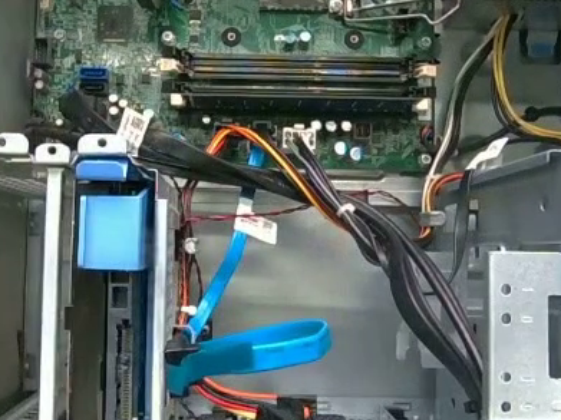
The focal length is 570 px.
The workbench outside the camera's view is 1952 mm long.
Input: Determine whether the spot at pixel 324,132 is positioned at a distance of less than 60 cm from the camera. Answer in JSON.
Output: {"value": true}
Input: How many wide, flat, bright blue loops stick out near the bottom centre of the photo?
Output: Just one loop
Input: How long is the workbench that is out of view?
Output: The workbench is 1952 mm long.
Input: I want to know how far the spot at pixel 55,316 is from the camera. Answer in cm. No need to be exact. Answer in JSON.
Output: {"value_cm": 20}
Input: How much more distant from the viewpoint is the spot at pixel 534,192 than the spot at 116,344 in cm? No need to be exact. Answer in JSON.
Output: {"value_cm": 4}
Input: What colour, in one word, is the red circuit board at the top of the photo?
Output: Green
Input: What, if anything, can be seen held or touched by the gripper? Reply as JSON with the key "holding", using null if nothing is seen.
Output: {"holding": null}
